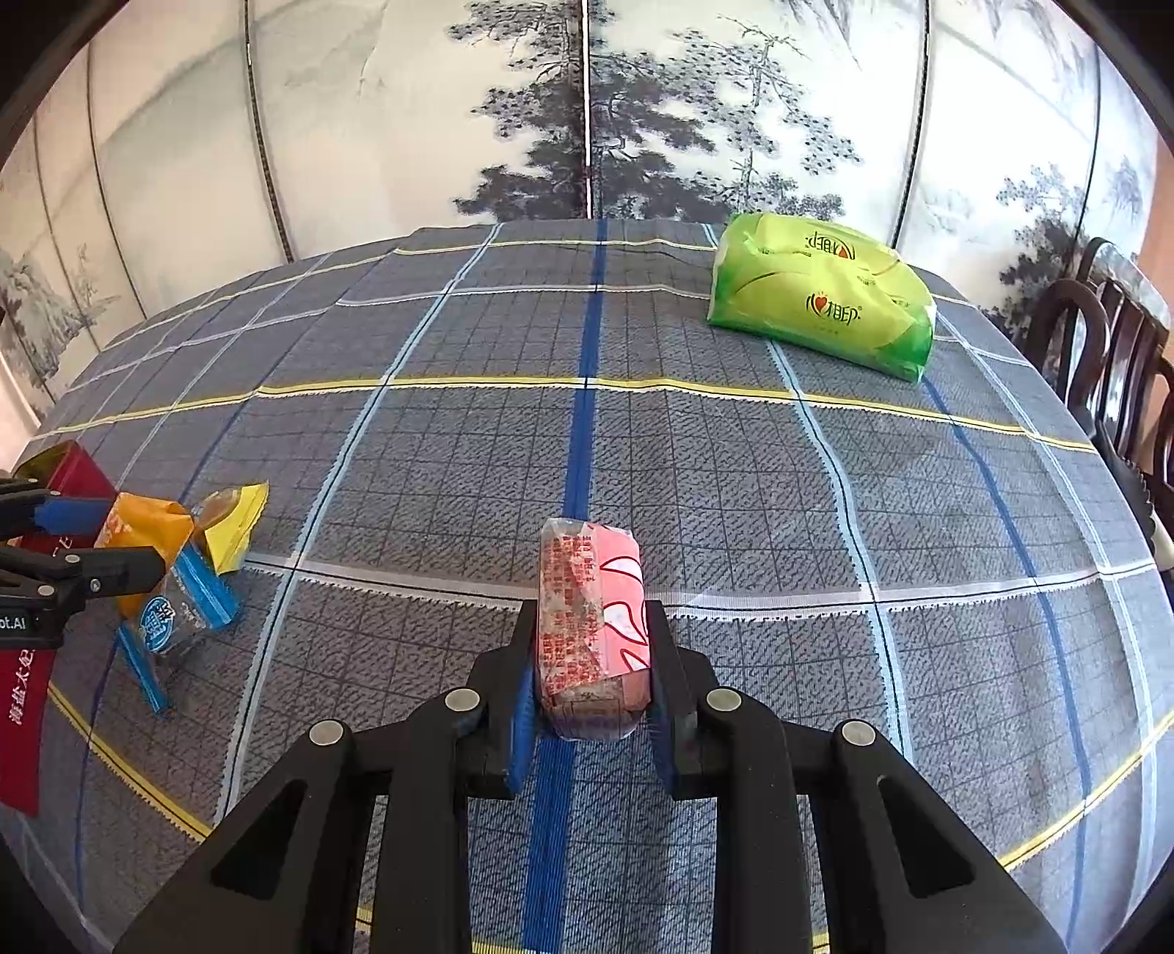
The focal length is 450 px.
Input: Suppose the picture is mirrored left-to-right. Is the green tissue pack then to the right or left of the pink snack packet @ [593, 627]?
1. left 2. right
Output: 1.
Input: Trimming the picture strip by strip from its top, does the green tissue pack survive longer than the pink snack packet @ [593, 627]?
1. no 2. yes
Output: 1.
Input: In a horizontally flipped copy of this photo, is the green tissue pack to the left or right of the pink snack packet @ [593, 627]?
1. left 2. right
Output: 1.
Input: Starting at the camera, which would the arm touch after the shorter straight move, the green tissue pack or the pink snack packet @ [593, 627]?
1. the green tissue pack 2. the pink snack packet
Output: 2.
